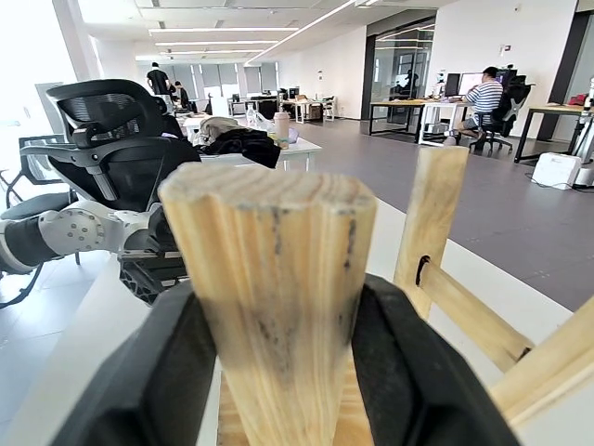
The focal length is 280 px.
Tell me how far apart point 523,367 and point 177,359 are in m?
0.184

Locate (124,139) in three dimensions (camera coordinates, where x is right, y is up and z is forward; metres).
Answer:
(-0.434, 0.282, 0.736)

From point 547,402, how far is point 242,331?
0.576 ft

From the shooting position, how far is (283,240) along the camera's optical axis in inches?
2.54

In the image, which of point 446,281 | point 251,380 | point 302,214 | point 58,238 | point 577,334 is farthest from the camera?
point 58,238

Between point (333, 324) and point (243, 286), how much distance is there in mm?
27

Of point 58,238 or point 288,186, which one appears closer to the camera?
point 288,186

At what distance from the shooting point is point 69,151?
0.723 m

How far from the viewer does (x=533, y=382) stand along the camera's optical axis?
150mm

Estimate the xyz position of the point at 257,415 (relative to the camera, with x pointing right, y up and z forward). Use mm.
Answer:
(-12, -59, 99)

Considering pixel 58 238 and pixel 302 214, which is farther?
pixel 58 238

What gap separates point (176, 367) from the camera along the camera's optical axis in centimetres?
6.2

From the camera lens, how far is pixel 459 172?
235 millimetres

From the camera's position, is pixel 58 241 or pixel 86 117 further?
pixel 86 117

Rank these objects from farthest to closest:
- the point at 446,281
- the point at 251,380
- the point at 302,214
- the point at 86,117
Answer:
the point at 86,117 → the point at 446,281 → the point at 251,380 → the point at 302,214

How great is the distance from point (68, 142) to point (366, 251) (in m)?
0.992

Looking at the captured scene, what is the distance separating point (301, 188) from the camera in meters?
0.070

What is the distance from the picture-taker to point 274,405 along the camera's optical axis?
0.095m

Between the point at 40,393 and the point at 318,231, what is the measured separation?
42.6cm

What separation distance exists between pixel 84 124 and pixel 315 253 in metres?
0.914

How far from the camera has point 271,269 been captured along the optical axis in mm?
68

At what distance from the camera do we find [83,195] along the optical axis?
80.0cm

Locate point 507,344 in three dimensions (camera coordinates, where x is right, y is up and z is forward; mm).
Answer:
(137, -61, 179)
